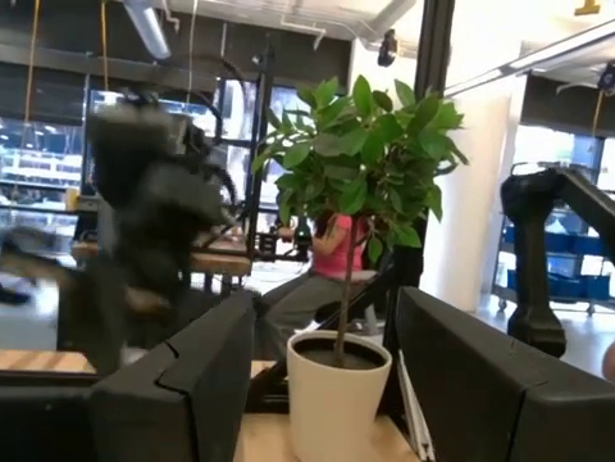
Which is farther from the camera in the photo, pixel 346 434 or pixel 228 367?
pixel 346 434

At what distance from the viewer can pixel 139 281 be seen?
0.276 metres

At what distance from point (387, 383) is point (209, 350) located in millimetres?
629

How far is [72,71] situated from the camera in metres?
3.852

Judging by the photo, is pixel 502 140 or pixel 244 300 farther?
pixel 502 140

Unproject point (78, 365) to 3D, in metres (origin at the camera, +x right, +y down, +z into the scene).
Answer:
(-0.384, 0.225, 0.670)

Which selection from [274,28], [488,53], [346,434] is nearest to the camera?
[346,434]

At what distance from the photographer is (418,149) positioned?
43.9 cm

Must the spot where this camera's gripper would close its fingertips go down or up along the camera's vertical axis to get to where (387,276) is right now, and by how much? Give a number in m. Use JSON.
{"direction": "down", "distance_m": 0.049}

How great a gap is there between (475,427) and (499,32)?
4.594 m

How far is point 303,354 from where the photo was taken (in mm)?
560

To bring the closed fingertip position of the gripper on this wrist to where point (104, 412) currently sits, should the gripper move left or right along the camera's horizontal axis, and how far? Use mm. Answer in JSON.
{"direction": "left", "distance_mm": 23}

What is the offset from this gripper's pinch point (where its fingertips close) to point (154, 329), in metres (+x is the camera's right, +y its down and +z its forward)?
(-0.106, 0.045, 0.160)

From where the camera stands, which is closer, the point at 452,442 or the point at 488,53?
the point at 452,442

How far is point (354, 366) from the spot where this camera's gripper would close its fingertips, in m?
0.469

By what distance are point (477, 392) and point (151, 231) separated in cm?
25.5

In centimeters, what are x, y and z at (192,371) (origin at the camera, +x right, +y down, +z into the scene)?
(-1.8, 2.2, 6.3)

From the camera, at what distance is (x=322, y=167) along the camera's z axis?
43.8cm

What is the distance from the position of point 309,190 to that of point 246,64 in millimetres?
4292

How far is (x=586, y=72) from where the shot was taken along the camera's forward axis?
4.435m

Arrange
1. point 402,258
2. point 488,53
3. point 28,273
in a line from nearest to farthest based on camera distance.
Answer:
1. point 28,273
2. point 402,258
3. point 488,53

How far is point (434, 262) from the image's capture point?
424.1cm

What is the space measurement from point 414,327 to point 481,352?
2.4 cm

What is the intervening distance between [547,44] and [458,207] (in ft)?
5.378

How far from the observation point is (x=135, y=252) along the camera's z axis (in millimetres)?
279

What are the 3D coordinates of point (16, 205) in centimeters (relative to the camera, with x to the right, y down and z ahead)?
(-273.2, -23.5, 371.9)

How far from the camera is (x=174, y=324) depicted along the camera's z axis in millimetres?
276
